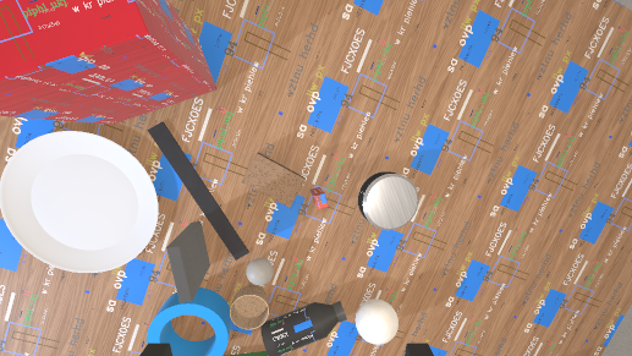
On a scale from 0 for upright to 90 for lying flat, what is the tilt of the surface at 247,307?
roughly 90 deg

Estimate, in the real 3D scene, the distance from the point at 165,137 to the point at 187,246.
roughly 15.5 centimeters

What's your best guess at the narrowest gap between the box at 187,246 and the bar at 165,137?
roughly 1.1 centimeters

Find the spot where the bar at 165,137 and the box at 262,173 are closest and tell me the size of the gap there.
roughly 5.0 centimeters

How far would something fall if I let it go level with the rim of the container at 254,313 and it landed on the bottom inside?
roughly 2.8 centimeters

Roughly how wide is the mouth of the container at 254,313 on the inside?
roughly 5.4 centimeters

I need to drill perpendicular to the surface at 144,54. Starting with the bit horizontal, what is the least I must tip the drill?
roughly 0 deg

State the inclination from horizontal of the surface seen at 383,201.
roughly 0 deg

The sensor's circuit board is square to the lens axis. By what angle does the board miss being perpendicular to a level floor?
roughly 80 deg

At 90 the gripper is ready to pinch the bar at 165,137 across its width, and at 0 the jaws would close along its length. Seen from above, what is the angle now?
roughly 61 deg

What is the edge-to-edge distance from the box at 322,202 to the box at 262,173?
roughly 1.8 centimeters

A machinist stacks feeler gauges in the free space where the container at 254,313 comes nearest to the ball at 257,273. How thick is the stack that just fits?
roughly 1.1 centimeters

